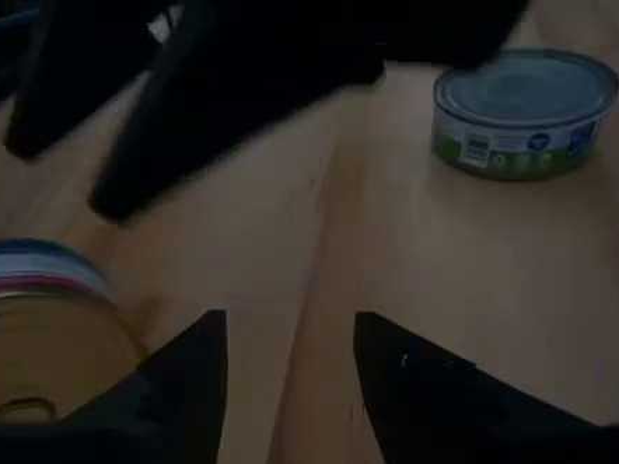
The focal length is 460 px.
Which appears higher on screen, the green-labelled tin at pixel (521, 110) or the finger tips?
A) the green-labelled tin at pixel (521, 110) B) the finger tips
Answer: A)
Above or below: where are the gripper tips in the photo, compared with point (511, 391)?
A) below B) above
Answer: B)
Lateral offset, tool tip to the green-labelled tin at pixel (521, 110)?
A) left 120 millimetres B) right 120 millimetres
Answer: B)
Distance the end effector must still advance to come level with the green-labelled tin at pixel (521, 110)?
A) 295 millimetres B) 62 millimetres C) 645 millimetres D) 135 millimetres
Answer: D)
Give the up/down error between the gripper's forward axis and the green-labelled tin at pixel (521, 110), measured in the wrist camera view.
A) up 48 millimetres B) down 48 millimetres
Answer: A)
